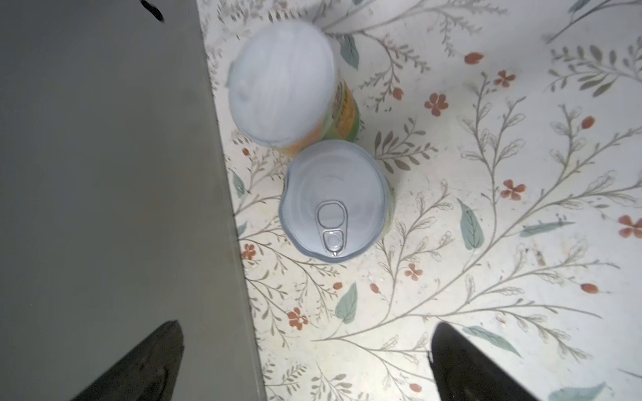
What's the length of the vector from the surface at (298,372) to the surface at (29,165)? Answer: 23.3 centimeters
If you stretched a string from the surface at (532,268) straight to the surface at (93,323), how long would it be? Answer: 26.9 centimeters
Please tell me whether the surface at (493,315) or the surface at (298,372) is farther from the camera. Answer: the surface at (298,372)
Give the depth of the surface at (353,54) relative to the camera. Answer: 23.0 centimeters
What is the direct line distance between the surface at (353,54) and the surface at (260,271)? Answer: 21.0 centimeters
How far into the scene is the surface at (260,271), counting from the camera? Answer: 25.1 centimeters
